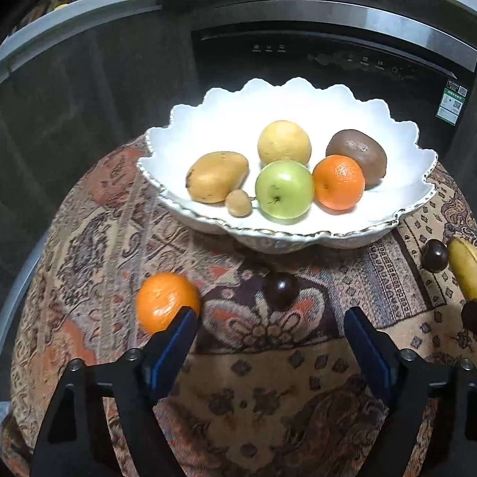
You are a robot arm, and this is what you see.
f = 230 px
| width of the green apple located at (x=284, y=188) | 4.6 centimeters |
| deeper object, the green apple located at (x=284, y=188) vs the orange located at (x=163, y=292) | the green apple |
